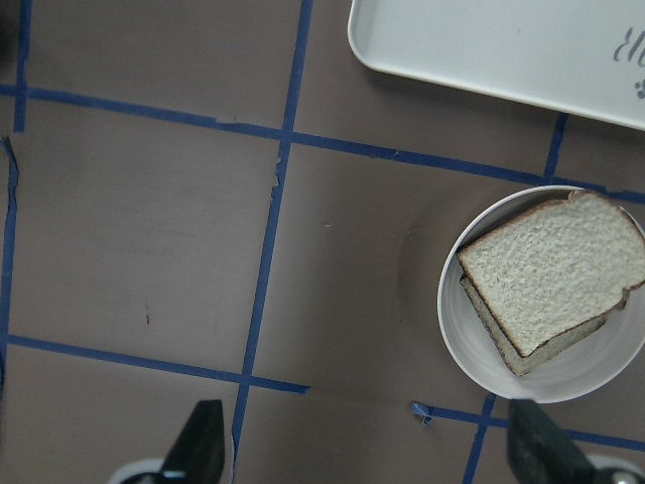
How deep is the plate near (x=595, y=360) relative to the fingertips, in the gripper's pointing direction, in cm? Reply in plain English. The gripper's remaining advance to be level with the plate near (x=595, y=360) is 27.6cm.
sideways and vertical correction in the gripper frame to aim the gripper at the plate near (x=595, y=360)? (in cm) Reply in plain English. In the end effector's frame, pointing the fingers straight at the plate near (x=595, y=360) calls for a shift of 24.5cm to the right and 8.4cm down.
